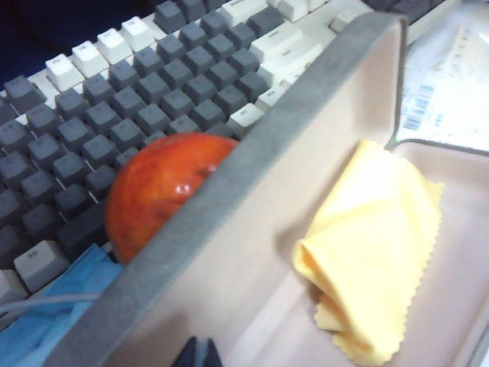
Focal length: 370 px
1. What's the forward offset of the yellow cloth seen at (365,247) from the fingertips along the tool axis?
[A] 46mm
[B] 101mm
A
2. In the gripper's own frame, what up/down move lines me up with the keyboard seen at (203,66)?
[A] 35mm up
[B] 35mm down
A
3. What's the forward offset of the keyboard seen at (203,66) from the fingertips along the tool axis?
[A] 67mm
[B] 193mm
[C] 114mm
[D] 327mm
B
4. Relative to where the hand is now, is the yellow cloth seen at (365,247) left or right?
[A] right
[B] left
A
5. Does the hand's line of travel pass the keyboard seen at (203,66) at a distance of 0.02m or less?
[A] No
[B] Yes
A
